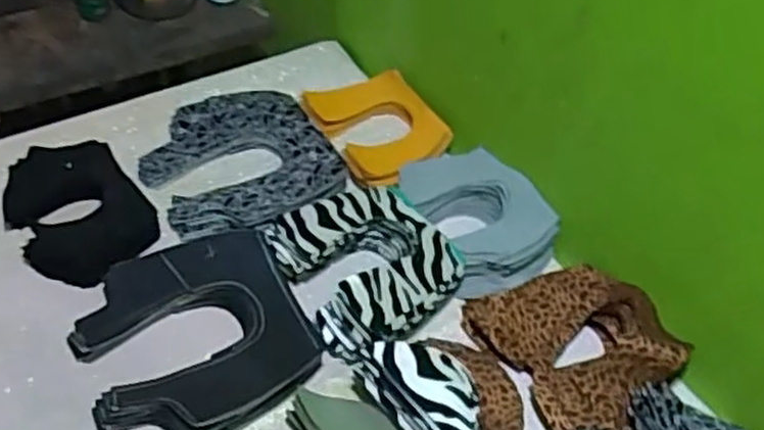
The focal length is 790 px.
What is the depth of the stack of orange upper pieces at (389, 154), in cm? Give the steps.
Edges: (322, 90), (393, 183)
Real size ≈ 13.3 cm
Apparent size = √((393 − 322)² + (183 − 90)²) = 117 px
Distance = focal length × real size ÷ apparent size = 790 × 13.3 ÷ 117 = 89.8 cm
